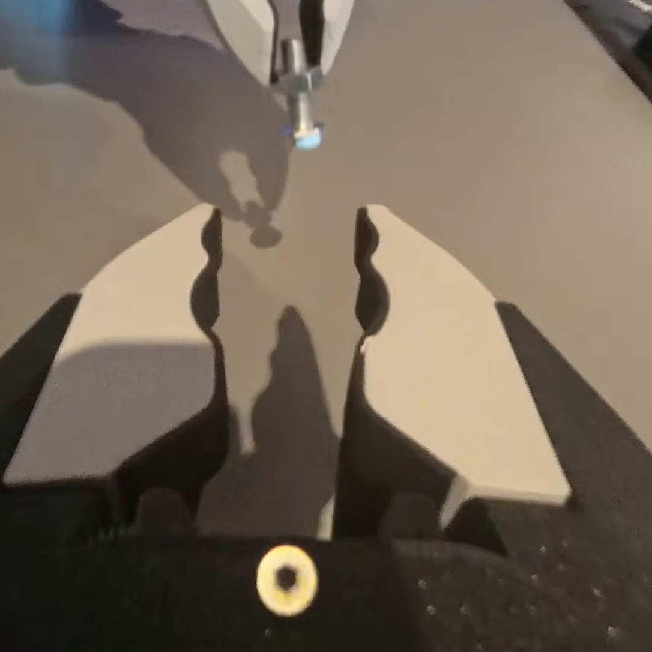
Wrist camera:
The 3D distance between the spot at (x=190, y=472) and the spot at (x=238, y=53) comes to 136 millimetres.
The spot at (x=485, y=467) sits 70 millimetres from the camera.
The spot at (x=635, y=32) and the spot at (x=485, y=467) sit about 542 millimetres from each other.
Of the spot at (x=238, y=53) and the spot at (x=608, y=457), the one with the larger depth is the spot at (x=238, y=53).
